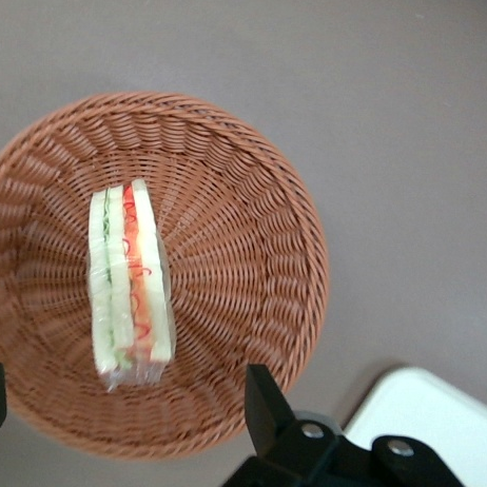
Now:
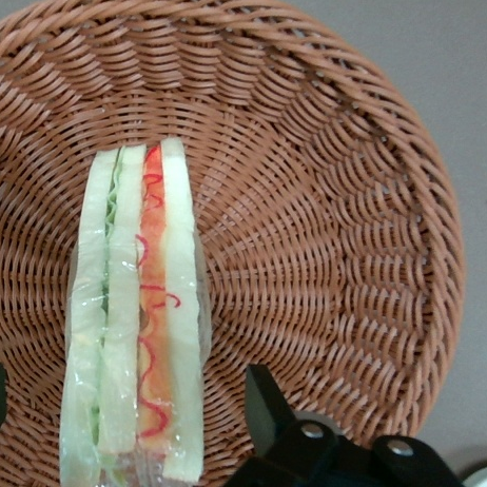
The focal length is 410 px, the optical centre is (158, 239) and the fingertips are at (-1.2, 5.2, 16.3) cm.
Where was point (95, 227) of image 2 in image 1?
[98, 237]
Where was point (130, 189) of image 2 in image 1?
[116, 213]
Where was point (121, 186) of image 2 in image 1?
[110, 212]
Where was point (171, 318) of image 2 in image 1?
[146, 280]
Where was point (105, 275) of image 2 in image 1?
[108, 263]
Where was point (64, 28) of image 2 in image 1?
[66, 126]
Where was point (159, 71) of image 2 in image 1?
[125, 139]
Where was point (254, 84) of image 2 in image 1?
[184, 140]
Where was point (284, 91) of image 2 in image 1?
[202, 142]
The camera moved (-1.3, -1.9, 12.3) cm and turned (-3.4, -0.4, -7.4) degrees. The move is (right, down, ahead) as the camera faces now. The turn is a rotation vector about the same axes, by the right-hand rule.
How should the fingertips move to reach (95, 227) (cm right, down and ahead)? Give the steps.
Match in image 1: (98, 237)
Lens distortion: small
With the camera's turn undone = (98, 237) rotated by (3.4, 0.4, 7.4) degrees = (103, 205)
Disparity in y = 205 - 227 = -22 px
Pixels from centre = 205 - 239 = -34 px
Depth = (focal length · move down - pixels from centre · move ahead) / disparity = (410 · (-1.9) - (-34) · 12.3) / (-22) = (-779 - (-418.2)) / (-22) = -360.8 / (-22) = 16.4 cm
Right of the camera = (x - centre x) · depth / focal length = (95 - 158) · 16.4 / 410 = -2.5 cm
Down from the camera = (y - centre y) · depth / focal length = (227 - 239) · 16.4 / 410 = -0.5 cm
From the fingertips = (right, down, depth) - fingertips = (-2.5, -0.5, 16.4) - (-1.2, 5.2, 16.3) = (-1.3, -5.7, 0.1) cm
Would the fingertips close on that exact spot? no
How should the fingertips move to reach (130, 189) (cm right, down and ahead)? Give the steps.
Match in image 1: (116, 213)
Lens distortion: small
With the camera's turn undone = (116, 213) rotated by (3.4, 0.4, 7.4) degrees = (124, 183)
Disparity in x = 124 - 130 = -6 px, too small to triangulate
Depth ≈ 17.5 cm
Right of the camera = (x - centre x) · depth / focal length = (130 - 158) · 17.5 / 410 = -1.2 cm
Down from the camera = (y - centre y) · depth / focal length = (189 - 239) · 17.5 / 410 = -2.1 cm
From the fingertips = (right, down, depth) - fingertips = (-1.2, -2.1, 17.5) - (-1.2, 5.2, 16.3) = (0.0, -7.3, 1.2) cm
Would the fingertips close on that exact spot? no
